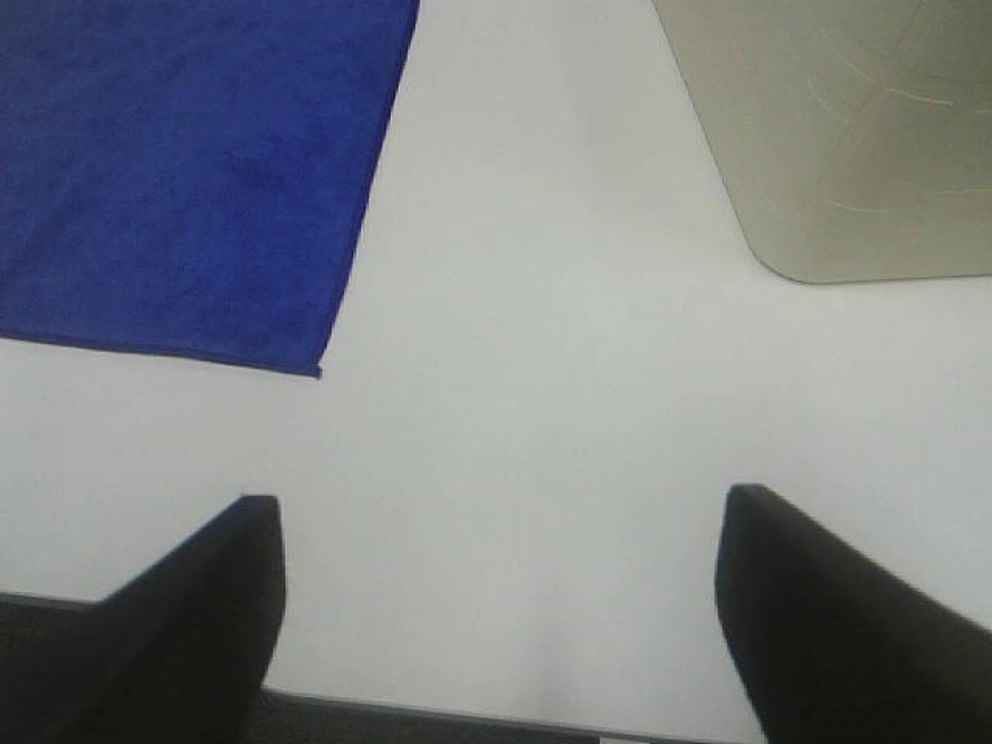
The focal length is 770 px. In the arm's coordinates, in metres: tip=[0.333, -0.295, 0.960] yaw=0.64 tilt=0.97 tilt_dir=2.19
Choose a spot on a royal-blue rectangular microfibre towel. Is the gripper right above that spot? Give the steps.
Royal-blue rectangular microfibre towel: at (191, 143)
Where the gripper would land: below the image
Gap right in the image ≈ -0.168 m
Gap up in the image ≈ 0.318 m
Image right, in the arm's axes = (cos(yaw), sin(yaw)) = (cos(0.64), sin(0.64)) = (0.802, 0.597)
Image up, in the arm's axes = (-sin(yaw), cos(yaw)) = (-0.597, 0.802)
Move = gap right × image right + gap up × image up = -0.168 × (0.802, 0.597) + 0.318 × (-0.597, 0.802) = (-0.325, 0.155) m
Target = tip + move = (0.333, -0.295) + (-0.325, 0.155) = (0.008, -0.140) m
Length of the move = √((-0.325)² + 0.155²) = 0.360 m
Lined up (within 0.02 m)? 0.360 ≥ 0.02, so no
